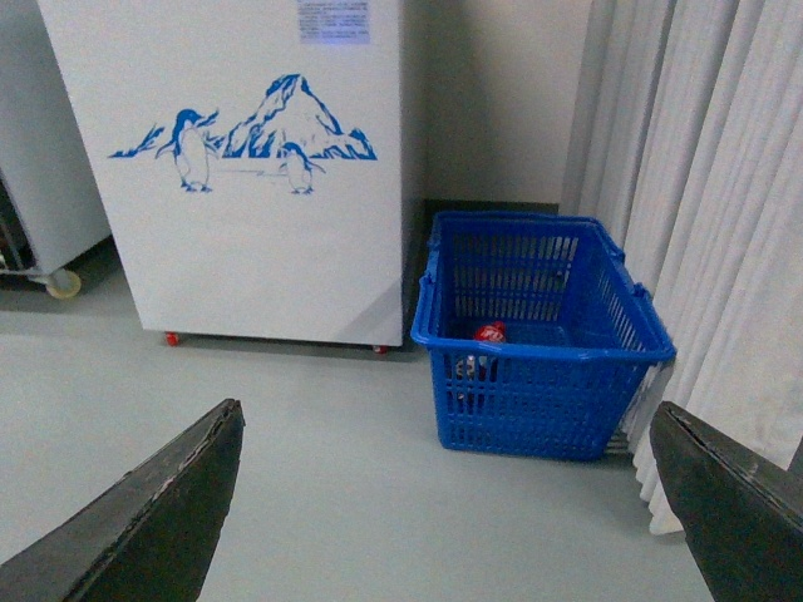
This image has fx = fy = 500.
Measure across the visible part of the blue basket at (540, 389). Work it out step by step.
Physical size: about 33.7 cm
Edge pixels: (412, 324), (674, 347)
Size in the image = sqrt((674 - 412)^2 + (347 - 324)^2) = 263 px
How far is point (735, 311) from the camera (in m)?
0.507
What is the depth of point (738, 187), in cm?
50.0
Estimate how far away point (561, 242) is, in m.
1.004
